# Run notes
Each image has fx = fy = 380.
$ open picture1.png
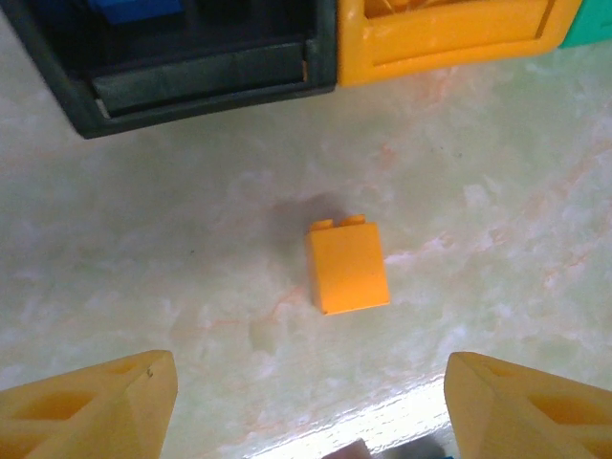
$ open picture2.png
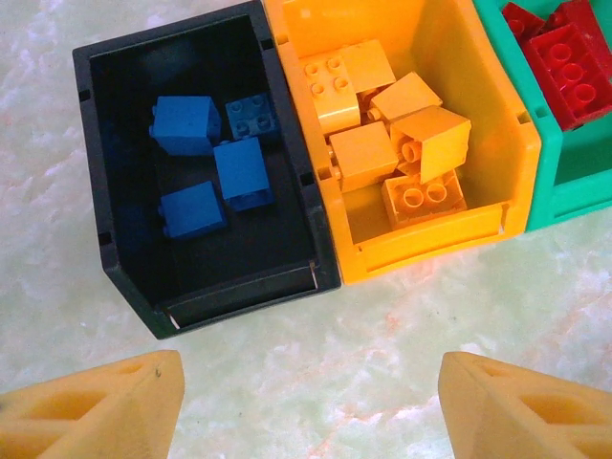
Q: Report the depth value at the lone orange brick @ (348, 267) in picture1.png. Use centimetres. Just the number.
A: 17.1
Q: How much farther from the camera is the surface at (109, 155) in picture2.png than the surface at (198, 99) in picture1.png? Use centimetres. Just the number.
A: 4.9
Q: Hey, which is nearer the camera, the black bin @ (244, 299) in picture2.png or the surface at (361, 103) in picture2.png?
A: black bin @ (244, 299) in picture2.png
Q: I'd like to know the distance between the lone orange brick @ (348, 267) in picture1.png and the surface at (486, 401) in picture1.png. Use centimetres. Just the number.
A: 10.1
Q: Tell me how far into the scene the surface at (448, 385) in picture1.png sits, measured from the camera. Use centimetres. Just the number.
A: 9.1
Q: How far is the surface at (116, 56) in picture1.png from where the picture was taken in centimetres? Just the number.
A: 19.4
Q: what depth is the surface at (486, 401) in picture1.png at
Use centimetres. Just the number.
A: 7.3
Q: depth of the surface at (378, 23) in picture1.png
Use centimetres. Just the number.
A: 16.4
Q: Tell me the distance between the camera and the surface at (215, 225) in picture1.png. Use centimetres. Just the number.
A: 19.7
